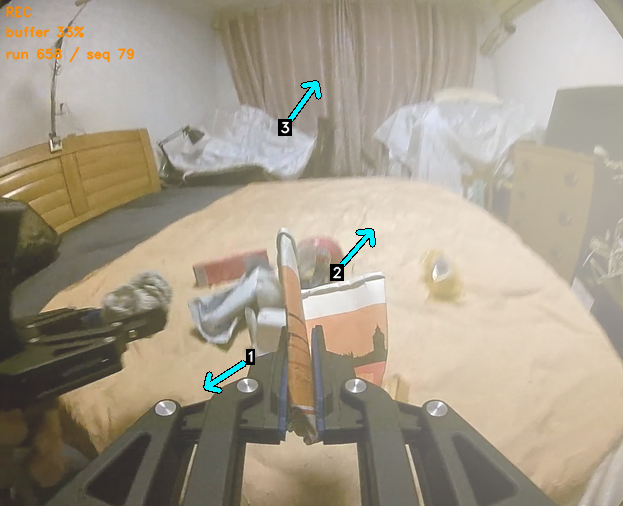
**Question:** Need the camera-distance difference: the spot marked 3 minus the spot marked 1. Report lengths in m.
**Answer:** 2.014 m

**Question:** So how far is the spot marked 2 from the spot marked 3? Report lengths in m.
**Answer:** 2.304 m

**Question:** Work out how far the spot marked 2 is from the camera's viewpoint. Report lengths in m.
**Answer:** 0.625 m

